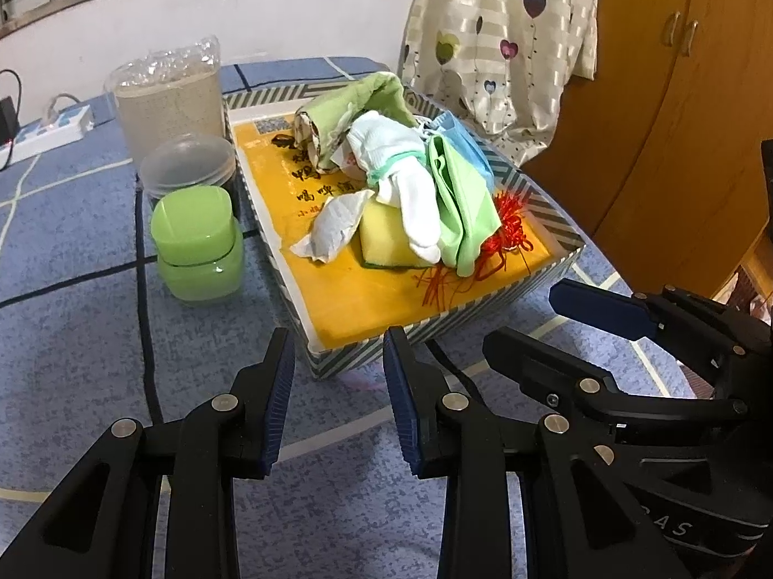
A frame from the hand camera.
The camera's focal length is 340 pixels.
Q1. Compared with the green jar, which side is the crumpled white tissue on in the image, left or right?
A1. right

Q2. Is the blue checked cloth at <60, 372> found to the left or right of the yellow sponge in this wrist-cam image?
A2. left

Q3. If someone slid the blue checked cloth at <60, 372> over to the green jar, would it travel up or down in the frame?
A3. up

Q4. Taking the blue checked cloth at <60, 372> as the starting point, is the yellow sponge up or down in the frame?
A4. up

